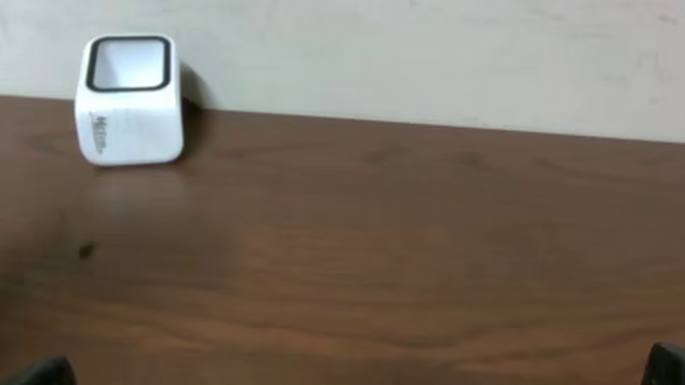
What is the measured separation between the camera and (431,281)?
1.244 ft

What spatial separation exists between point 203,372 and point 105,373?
0.05 m

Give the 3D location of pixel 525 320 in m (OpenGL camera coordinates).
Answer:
(0.115, -0.081, -0.348)

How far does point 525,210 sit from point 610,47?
0.709 ft

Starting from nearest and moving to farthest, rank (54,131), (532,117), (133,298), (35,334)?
(35,334) < (133,298) < (54,131) < (532,117)

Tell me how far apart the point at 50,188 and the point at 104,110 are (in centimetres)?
7.8

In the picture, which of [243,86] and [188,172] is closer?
[188,172]

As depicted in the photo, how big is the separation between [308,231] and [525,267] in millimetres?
161

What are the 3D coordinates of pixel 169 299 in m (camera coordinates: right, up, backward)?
(-0.109, -0.068, -0.354)

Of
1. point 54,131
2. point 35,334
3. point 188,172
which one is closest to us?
point 35,334

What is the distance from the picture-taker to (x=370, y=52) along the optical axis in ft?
1.89

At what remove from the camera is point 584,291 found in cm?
37.4

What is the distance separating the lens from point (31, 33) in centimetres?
60.0

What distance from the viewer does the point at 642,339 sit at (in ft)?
1.11

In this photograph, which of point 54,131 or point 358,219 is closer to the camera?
point 358,219

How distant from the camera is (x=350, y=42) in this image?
574 mm

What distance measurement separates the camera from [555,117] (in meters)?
0.59

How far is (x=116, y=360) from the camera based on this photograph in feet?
1.02

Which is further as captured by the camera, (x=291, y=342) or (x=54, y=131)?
(x=54, y=131)

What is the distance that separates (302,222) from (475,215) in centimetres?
14.1

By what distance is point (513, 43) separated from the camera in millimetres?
559

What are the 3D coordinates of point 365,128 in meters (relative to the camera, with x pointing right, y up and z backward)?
(0.025, 0.068, -0.594)

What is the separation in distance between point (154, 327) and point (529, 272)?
25.2 cm
